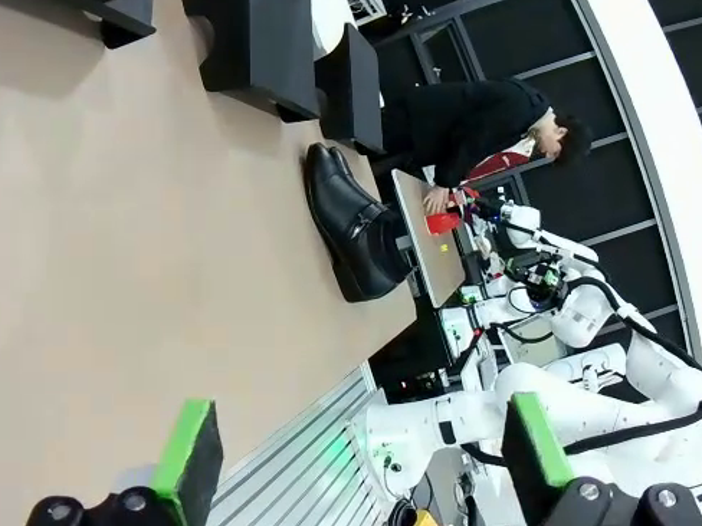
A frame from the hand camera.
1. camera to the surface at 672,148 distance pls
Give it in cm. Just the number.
363
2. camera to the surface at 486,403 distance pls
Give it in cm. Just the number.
99
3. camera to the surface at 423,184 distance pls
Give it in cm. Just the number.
258
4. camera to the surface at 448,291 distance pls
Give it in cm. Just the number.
236
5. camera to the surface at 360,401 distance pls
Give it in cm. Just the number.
110
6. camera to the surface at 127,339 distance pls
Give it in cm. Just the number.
37
